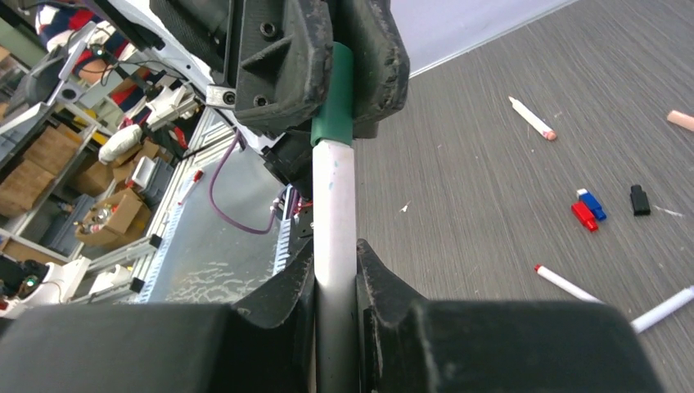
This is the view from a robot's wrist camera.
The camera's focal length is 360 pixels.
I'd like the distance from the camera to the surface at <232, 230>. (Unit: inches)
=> 28.5 inches
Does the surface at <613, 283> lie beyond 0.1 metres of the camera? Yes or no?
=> Yes
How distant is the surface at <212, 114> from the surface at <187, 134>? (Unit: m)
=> 0.181 metres
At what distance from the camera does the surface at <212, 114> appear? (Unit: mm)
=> 1214 millimetres
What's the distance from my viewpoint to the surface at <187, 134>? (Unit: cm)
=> 132.5 centimetres
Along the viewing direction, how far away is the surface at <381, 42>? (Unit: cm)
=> 9.6 centimetres
